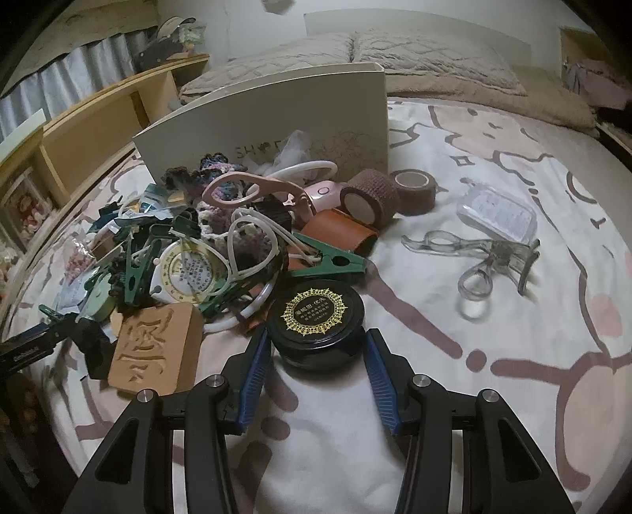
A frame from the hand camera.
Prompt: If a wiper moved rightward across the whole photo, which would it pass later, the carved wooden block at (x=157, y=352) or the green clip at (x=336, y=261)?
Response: the green clip

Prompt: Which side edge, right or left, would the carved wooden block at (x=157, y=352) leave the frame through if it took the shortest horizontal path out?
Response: left

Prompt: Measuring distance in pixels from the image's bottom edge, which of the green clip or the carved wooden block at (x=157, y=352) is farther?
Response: the green clip

